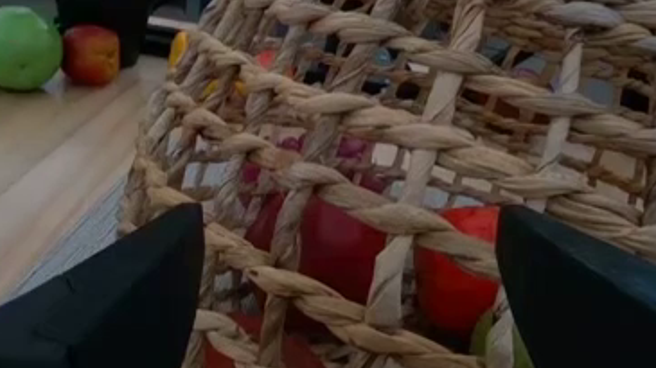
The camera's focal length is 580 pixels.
The red tomato @ 457,293 never gets reached by a sideways scan starting at the image centre if the scan goes which way, left or right?
left

With the picture turned half a revolution, where would the gripper lie relative to the red tomato @ 457,293, left or right?
right

